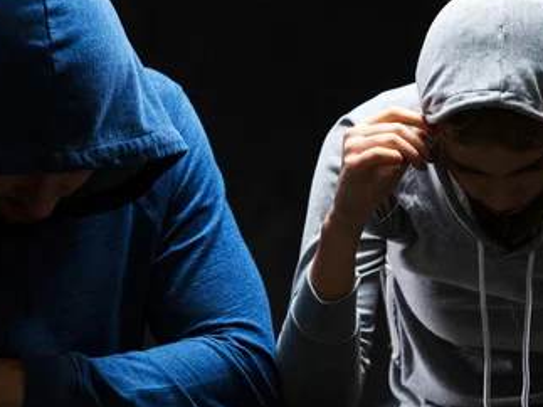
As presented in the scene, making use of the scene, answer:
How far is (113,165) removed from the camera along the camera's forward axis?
2.65 metres

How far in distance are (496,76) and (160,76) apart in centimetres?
67

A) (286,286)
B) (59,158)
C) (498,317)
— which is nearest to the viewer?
(59,158)

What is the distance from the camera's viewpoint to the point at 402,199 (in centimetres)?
324

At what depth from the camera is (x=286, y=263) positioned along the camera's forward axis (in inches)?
218

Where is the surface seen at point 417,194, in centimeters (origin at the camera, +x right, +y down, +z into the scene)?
(28, -2, 324)

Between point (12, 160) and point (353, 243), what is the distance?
28.7 inches

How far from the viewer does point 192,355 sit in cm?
288

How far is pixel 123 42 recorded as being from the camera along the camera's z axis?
2.73 meters

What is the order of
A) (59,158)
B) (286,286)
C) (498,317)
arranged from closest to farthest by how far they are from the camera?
(59,158) < (498,317) < (286,286)

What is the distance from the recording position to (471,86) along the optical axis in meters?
2.86

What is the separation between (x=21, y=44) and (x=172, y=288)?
2.08 ft

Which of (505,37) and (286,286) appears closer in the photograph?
(505,37)

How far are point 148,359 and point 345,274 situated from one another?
16.2 inches

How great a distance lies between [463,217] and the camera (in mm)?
3170

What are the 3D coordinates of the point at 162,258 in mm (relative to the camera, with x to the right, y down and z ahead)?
(-195, 97, 3018)

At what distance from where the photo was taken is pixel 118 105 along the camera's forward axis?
2697 mm

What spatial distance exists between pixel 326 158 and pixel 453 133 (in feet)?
1.32

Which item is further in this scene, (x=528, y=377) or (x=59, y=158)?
(x=528, y=377)

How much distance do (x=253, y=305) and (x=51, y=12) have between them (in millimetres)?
717

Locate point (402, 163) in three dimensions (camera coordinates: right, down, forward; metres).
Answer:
(0.23, -0.07, 2.95)

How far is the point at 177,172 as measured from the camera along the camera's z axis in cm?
306
